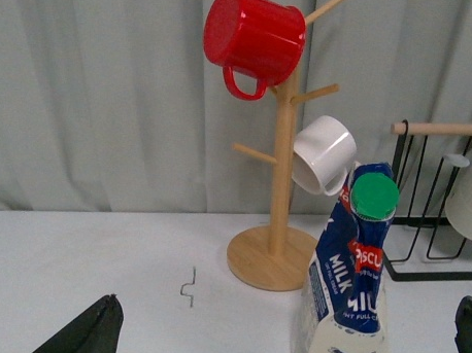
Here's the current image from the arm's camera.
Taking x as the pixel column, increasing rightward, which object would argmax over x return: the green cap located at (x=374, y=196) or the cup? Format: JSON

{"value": "the green cap"}

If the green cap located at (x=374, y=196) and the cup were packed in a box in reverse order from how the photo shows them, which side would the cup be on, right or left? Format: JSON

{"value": "right"}

